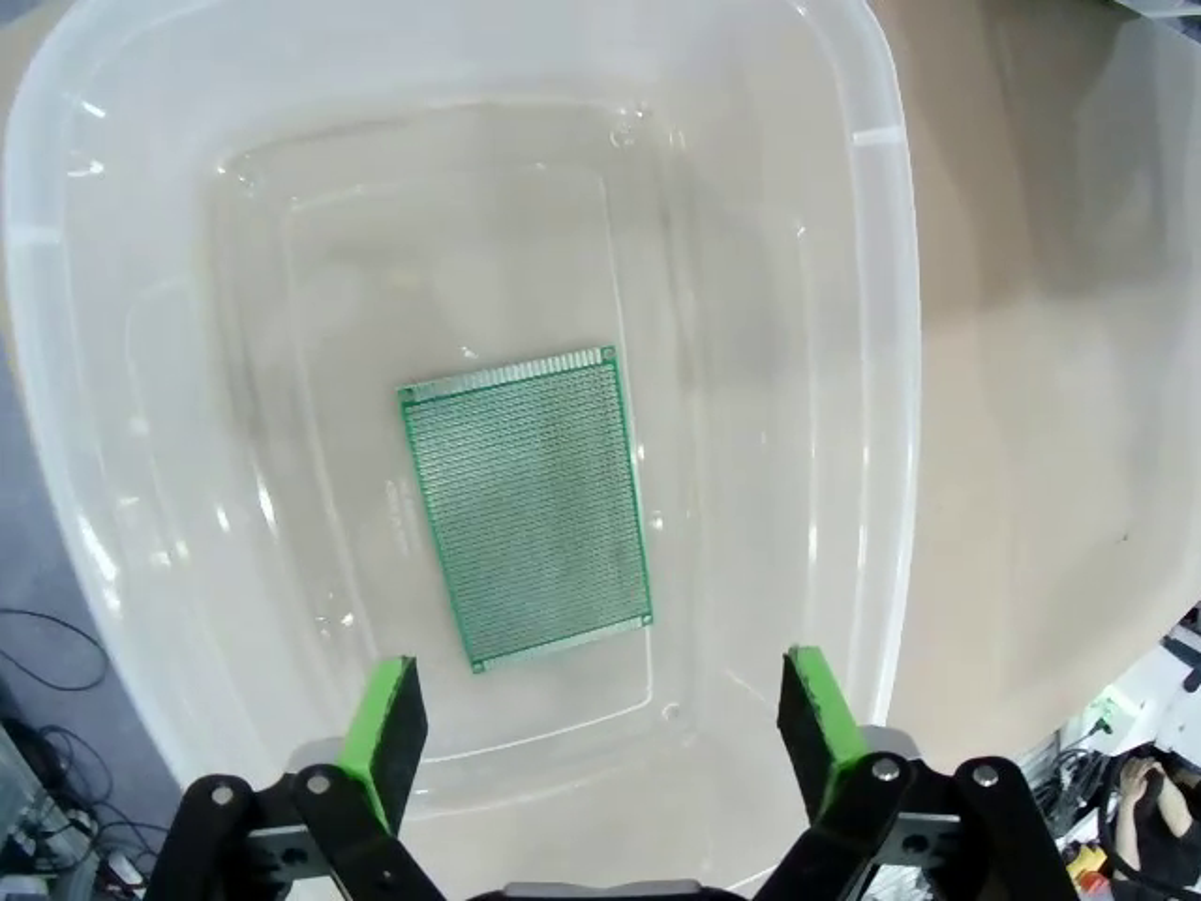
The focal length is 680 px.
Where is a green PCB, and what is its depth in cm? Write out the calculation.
Position in the image: (518, 445)
Edges: (431, 531), (635, 489)
Span in pixels = sqrt((635 - 431)^2 + (531 - 489)^2) = 208 px
Physical span ≈ 8.0 cm
Depth = focal length * physical span / span in pixels = 680 * 8.0 / 208 = 26.2 cm
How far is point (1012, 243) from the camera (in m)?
0.297
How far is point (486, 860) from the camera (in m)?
0.298
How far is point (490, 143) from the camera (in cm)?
21.0
